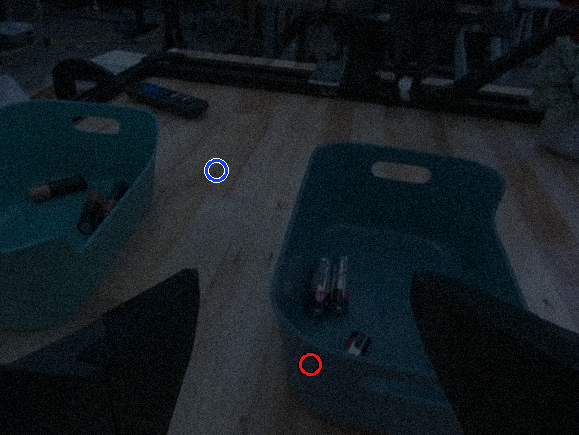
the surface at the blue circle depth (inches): 16.9
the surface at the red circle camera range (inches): 7.1
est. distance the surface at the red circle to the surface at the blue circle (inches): 11.4
